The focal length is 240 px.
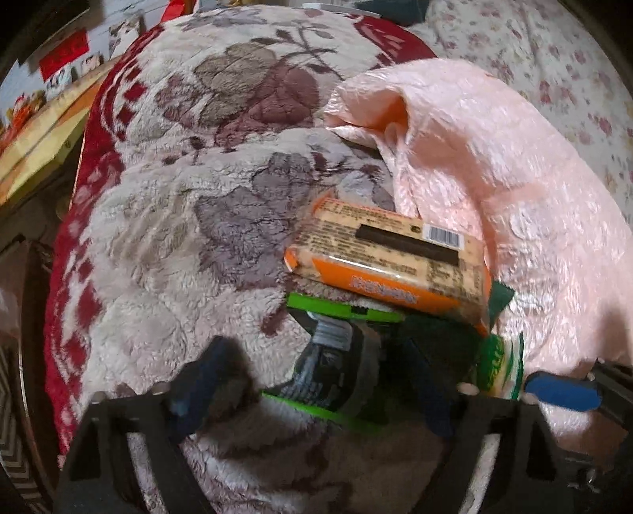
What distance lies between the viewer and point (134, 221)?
0.140m

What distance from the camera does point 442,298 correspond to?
103mm

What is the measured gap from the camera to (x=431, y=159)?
0.137 metres

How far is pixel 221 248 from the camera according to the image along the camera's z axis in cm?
13.9

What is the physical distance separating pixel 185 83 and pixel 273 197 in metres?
0.176

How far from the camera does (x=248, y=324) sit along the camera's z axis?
12.2 cm

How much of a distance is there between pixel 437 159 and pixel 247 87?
0.636ft

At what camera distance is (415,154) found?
0.145 m

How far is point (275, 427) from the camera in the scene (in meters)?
0.100

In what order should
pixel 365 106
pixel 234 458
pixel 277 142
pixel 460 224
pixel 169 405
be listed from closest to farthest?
pixel 169 405
pixel 234 458
pixel 460 224
pixel 365 106
pixel 277 142

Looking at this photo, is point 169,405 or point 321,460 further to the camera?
point 321,460

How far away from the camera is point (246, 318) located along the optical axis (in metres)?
0.123

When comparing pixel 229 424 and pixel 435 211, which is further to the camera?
pixel 435 211

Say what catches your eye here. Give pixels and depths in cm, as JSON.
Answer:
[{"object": "floral blanket", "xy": [166, 237], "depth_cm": 13.7}, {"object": "grey-and-green snack packet", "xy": [336, 367], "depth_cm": 9.2}, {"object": "orange snack pack", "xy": [391, 260], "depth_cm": 11.7}]

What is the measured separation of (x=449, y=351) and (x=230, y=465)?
0.420 feet

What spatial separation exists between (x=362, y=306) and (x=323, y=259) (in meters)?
0.036

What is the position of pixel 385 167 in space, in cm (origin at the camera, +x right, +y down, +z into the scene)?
(6.6, -9.7, 20.1)

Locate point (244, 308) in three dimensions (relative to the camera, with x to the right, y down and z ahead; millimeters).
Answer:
(-37, 19, 125)
